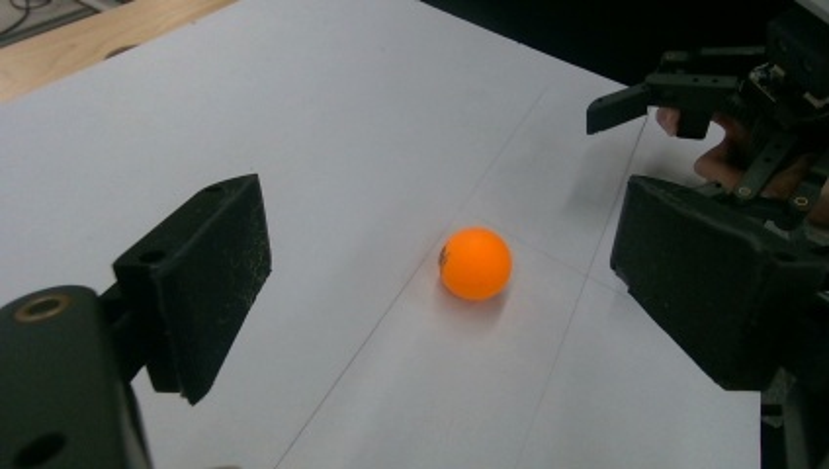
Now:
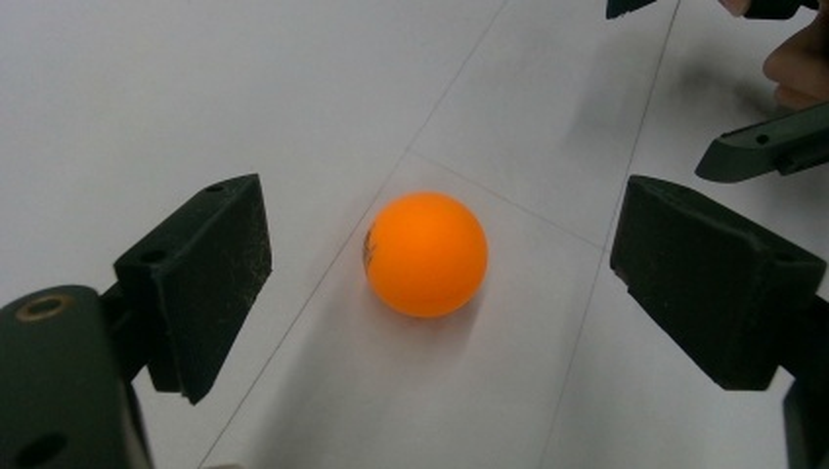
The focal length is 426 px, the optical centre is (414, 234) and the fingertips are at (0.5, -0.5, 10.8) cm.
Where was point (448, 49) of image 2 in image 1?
[486, 147]
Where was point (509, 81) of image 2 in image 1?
[526, 169]
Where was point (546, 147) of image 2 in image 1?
[550, 212]
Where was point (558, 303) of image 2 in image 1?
[555, 306]
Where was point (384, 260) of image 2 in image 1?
[454, 260]
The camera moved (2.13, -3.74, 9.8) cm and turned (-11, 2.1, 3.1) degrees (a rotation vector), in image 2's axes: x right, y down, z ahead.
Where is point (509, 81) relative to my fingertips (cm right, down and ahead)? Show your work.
Same point in image 1: (526, 169)
Lens distortion: small
Corrected for the turn = (526, 169) rotated by (11, -2.1, -3.1) degrees = (509, 77)
Shift in y = 77 − 81 = -4 px, too small to triangulate
Depth ≈ 21.4 cm
Right of the camera = (x − centre x) × depth ÷ focal length = (509 − 414) × 21.4 ÷ 426 = 4.8 cm
Down from the camera = (y − centre y) × depth ÷ focal length = (81 − 234) × 21.4 ÷ 426 = -7.7 cm
From the fingertips = (right, down, depth) − fingertips = (4.8, -7.7, 21.4) − (0.5, -0.5, 10.8) = (4.3, -7.2, 10.6) cm
If I closed now, would that point be between the fingertips? no
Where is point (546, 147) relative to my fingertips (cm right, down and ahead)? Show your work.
Same point in image 1: (550, 212)
Lens distortion: small
Corrected for the turn = (550, 212) rotated by (11, -2.1, -3.1) degrees = (533, 122)
Shift in y = 122 − 147 = -25 px
Pixels from centre = 122 − 234 = -112 px
Depth = (focal length × move down − pixels from centre × move ahead) ÷ shift = (426 × (-3.74) − (-112) × 9.8) ÷ (-25) = (-1593.24 − (-1097.6)) ÷ (-25) = -495.64 ÷ (-25) = 19.8 cm
Right of the camera = (x − centre x) × depth ÷ focal length = (546 − 414) × 19.8 ÷ 426 = 6.1 cm
Down from the camera = (y − centre y) × depth ÷ focal length = (147 − 234) × 19.8 ÷ 426 = -4.0 cm
From the fingertips = (right, down, depth) − fingertips = (6.1, -4.0, 19.8) − (0.5, -0.5, 10.8) = (5.6, -3.5, 9.0) cm
If I closed now, would that point be between the fingertips? no
